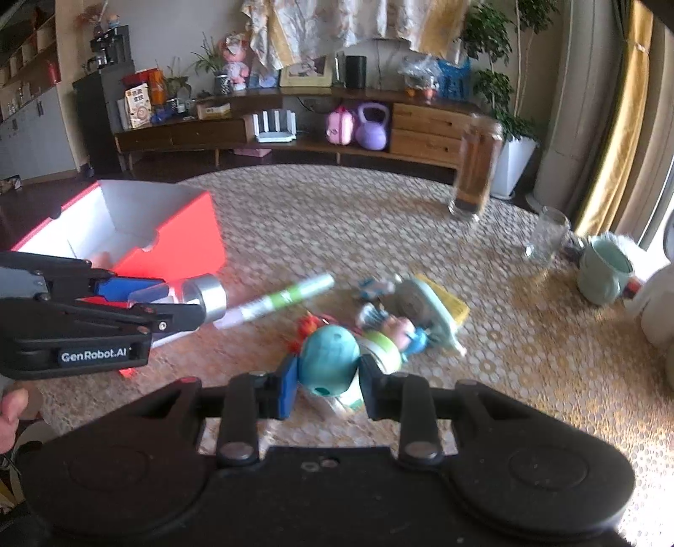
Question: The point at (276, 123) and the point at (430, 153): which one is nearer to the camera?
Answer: point at (430, 153)

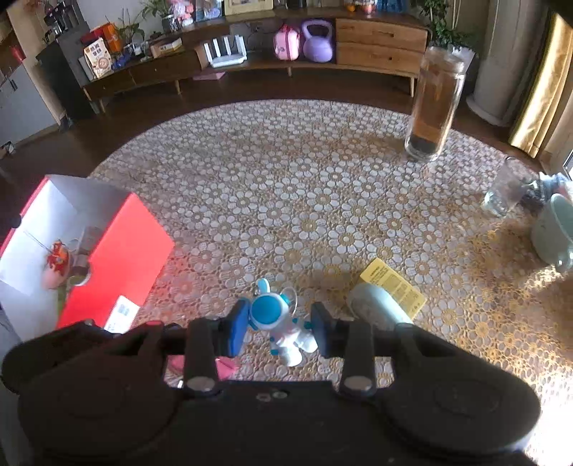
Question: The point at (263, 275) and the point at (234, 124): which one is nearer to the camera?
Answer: point at (263, 275)

